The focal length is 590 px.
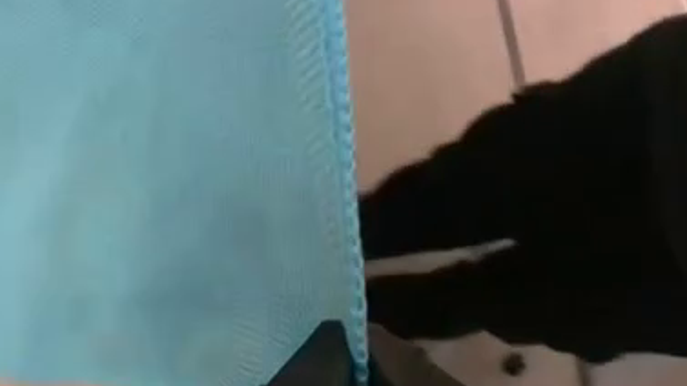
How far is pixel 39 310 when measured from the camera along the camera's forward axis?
247mm

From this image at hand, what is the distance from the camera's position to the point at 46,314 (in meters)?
0.246

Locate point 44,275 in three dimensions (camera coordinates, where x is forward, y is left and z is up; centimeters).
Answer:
(24.4, 13.0, -3.6)

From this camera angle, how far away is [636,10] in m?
3.021

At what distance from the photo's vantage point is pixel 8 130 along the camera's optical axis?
0.830 feet

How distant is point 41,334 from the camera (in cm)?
24.9

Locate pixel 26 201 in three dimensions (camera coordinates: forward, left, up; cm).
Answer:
(24.8, 13.9, -0.3)

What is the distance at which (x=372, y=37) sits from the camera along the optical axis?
5.923 ft

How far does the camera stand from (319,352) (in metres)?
0.088

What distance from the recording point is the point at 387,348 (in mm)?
90

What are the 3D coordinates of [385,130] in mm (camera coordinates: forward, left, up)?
(1739, -117, 178)

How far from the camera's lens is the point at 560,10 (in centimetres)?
254.0
